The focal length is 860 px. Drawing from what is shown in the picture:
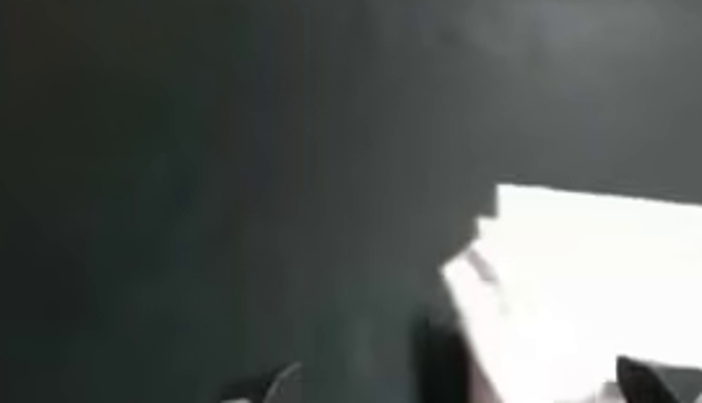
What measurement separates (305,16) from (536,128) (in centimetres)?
12.4

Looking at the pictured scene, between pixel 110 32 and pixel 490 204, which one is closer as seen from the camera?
pixel 490 204

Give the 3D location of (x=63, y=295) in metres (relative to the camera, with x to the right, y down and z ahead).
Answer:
(-0.092, 0.030, 0.287)

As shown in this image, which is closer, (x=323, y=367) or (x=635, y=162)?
(x=323, y=367)

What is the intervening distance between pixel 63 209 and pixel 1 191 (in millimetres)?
25

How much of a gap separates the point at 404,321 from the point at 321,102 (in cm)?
11.4

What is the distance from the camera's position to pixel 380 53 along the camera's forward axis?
381mm

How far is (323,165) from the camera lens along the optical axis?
330mm

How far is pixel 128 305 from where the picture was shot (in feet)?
0.934

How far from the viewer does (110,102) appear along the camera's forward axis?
353mm

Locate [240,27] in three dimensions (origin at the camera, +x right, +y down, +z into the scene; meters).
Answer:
(-0.049, -0.079, 0.391)

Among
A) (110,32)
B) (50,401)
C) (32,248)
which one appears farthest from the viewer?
(110,32)

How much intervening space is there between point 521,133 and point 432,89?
0.044m

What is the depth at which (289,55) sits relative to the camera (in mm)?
378

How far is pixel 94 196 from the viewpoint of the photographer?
0.318 meters

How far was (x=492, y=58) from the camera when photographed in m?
0.380

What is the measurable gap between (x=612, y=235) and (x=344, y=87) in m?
0.131

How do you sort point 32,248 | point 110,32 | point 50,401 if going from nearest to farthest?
point 50,401
point 32,248
point 110,32

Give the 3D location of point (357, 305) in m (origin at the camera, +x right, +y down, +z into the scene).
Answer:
(0.003, 0.034, 0.284)

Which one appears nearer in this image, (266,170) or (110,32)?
(266,170)

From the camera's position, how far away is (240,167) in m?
0.329

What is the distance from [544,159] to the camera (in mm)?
333

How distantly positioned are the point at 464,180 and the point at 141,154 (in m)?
0.123
